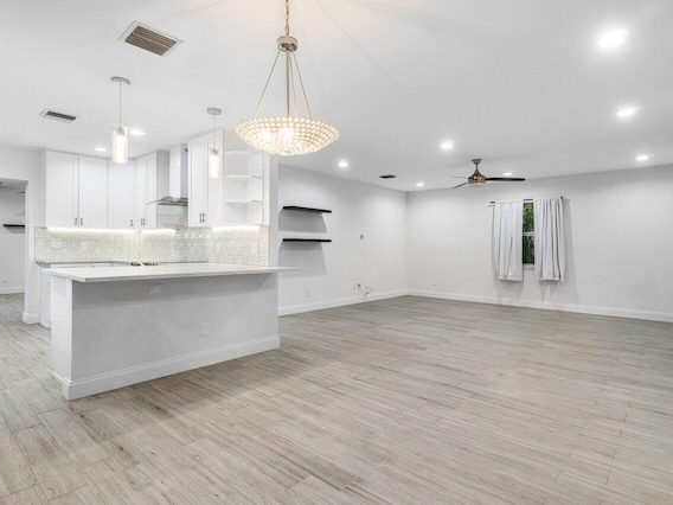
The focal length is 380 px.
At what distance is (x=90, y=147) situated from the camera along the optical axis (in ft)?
18.3

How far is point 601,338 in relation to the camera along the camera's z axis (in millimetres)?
5110

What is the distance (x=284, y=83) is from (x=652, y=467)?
3660 millimetres

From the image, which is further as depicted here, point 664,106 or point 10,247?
point 10,247

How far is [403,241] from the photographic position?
31.7ft

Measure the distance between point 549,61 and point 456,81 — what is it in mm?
697

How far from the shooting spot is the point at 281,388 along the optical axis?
10.7ft

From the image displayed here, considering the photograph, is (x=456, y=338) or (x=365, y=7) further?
(x=456, y=338)

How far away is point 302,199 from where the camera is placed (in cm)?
711

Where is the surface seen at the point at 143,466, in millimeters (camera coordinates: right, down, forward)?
(-1058, 1177, 2098)

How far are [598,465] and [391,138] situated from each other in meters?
3.97

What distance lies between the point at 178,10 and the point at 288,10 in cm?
66

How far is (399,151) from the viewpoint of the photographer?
5.61 meters

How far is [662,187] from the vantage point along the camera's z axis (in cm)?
627

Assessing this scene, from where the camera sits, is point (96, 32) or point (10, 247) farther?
point (10, 247)

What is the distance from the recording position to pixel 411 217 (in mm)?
9640

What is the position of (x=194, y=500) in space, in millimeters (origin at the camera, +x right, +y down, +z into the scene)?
(-675, 1186, 1819)

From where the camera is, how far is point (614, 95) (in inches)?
135

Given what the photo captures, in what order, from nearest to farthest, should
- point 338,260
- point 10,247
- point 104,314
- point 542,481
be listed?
1. point 542,481
2. point 104,314
3. point 338,260
4. point 10,247

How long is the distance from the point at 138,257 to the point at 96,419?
182 inches

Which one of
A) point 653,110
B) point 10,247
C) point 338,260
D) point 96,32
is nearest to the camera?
point 96,32

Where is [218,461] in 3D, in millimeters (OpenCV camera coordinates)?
(-666, 1184, 2154)

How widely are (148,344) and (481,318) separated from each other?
5.21m
